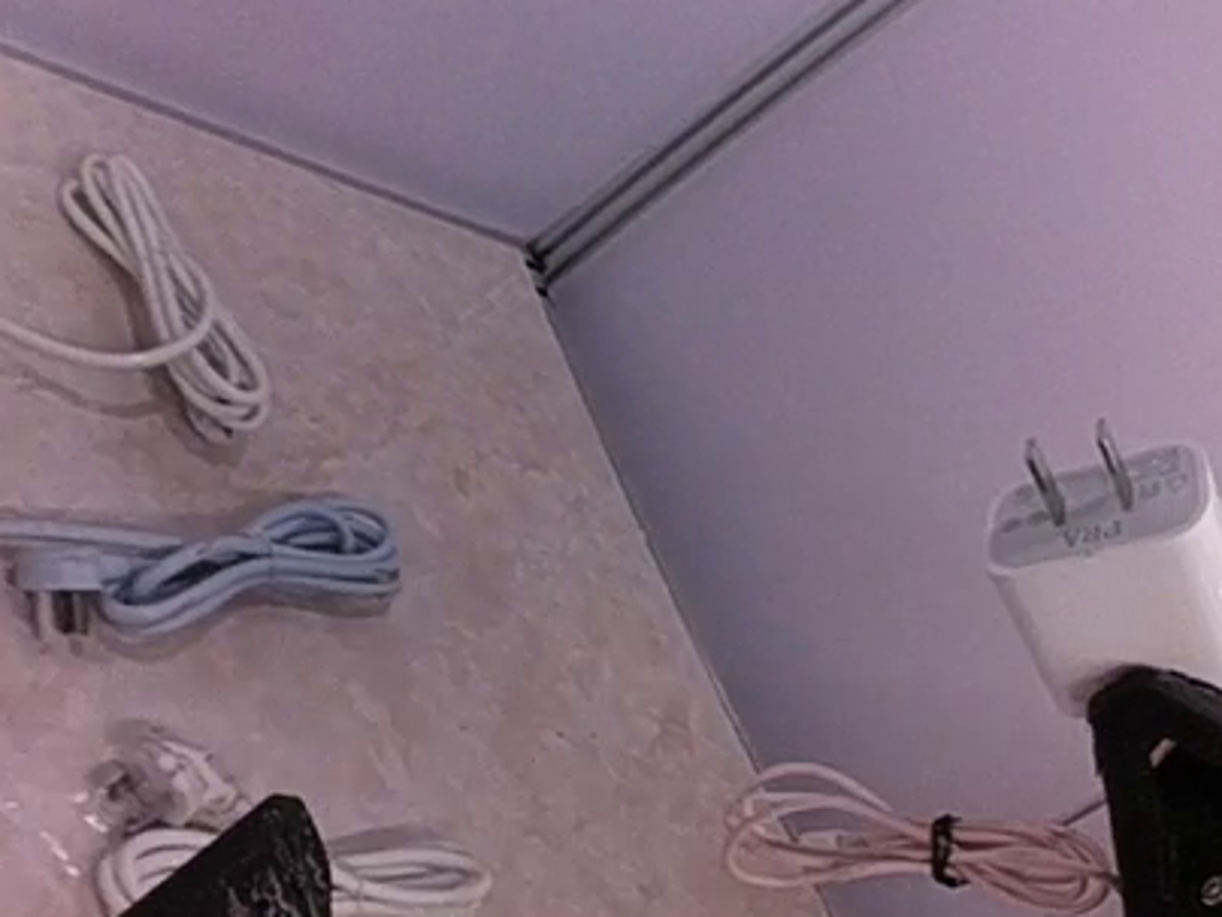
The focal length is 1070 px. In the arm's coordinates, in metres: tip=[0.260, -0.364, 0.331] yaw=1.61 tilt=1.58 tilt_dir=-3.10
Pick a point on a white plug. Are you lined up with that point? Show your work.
White plug: pixel (1117, 576)
Where the gripper would land if lowered vertically: below the picture
Error right in the picture: about 0.056 m
Error up in the picture: about 0.072 m
Picture right, in the arm's axes = (cos(yaw), sin(yaw)) = (cos(1.61), sin(1.61)) = (-0.039, 0.999)
Picture up, in the arm's axes = (-sin(yaw), cos(yaw)) = (-0.999, -0.039)
Move = error right * picture right + error up * picture up = 0.056 * (-0.039, 0.999) + 0.072 * (-0.999, -0.039) = (-0.074, 0.053) m
New position = tip + move = (0.260, -0.364) + (-0.074, 0.053) = (0.186, -0.311) m
Length of the move = sqrt((-0.074)^2 + 0.053^2) = 0.091 m
Lined up (within 0.02 m)? 0.091 >= 0.02, so no
